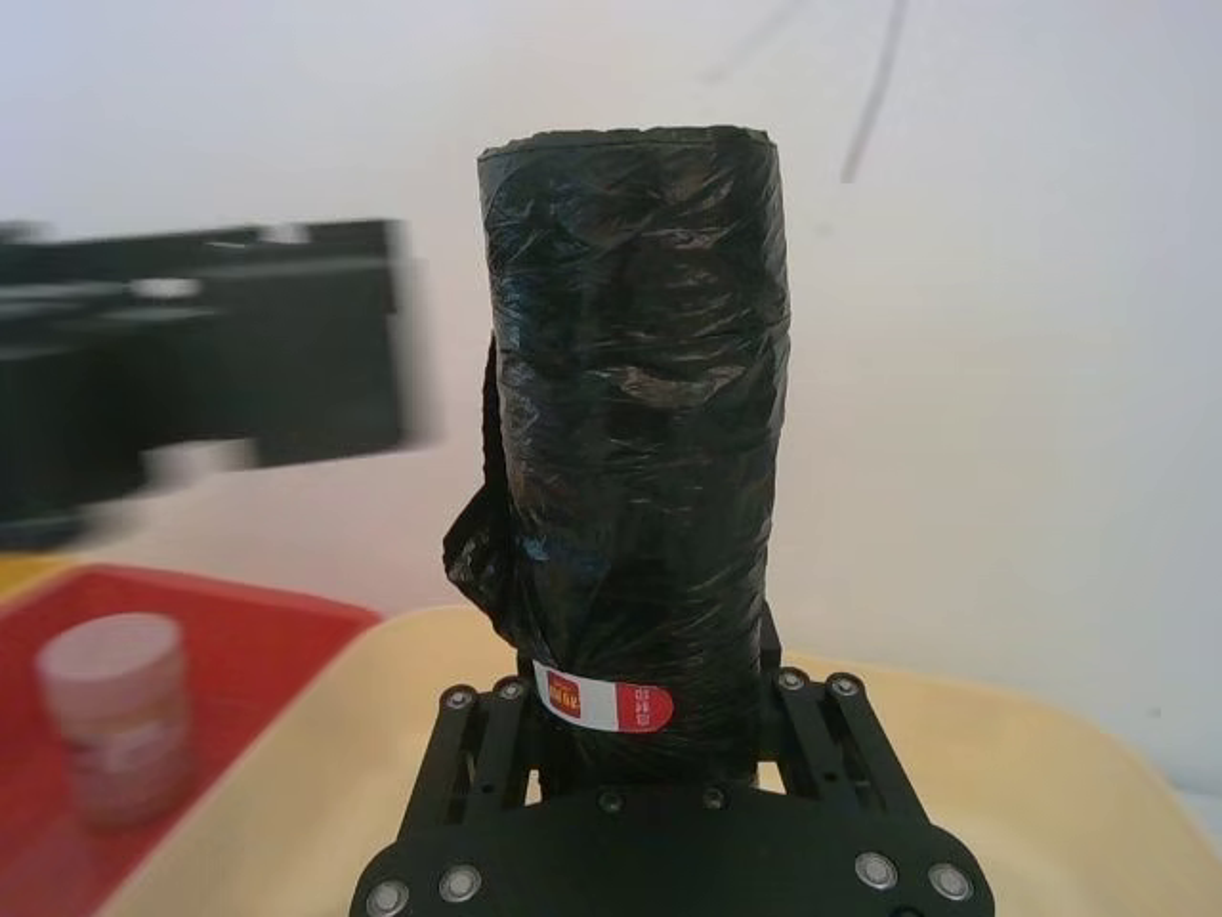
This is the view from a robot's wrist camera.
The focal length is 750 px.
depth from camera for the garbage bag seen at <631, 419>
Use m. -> 0.107 m
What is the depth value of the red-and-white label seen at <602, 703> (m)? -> 0.128 m
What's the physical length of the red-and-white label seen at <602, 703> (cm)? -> 2.4 cm
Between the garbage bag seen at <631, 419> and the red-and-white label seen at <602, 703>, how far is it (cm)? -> 5.2 cm
